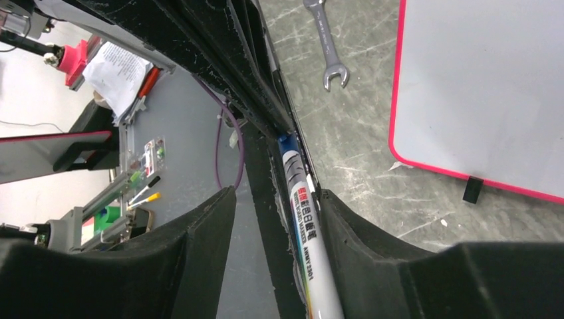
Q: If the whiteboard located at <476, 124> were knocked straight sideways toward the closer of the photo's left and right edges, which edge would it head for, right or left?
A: right
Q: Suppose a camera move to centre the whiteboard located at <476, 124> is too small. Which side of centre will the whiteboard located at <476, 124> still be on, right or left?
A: right
